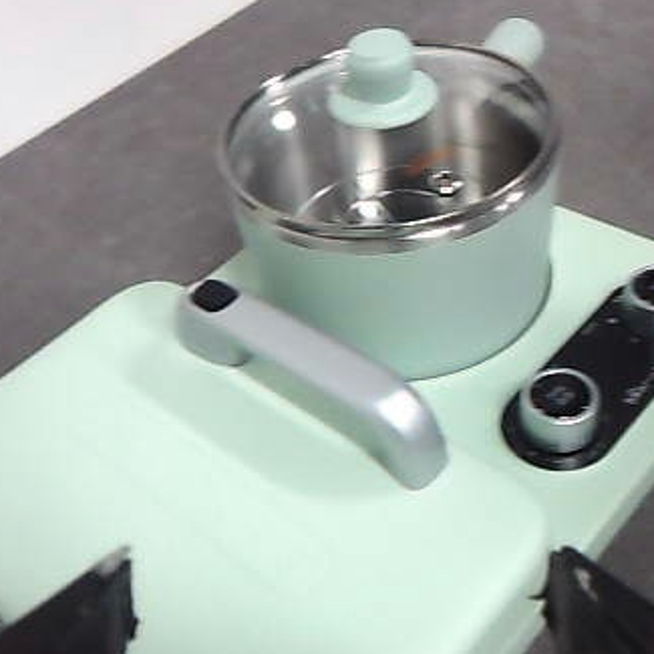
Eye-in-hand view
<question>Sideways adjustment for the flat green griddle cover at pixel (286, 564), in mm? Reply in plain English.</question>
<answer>Lining my fingers up with the flat green griddle cover at pixel (286, 564) takes a sideways move of 20 millimetres to the left.</answer>
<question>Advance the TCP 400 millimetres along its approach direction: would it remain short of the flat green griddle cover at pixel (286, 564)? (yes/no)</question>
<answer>no</answer>
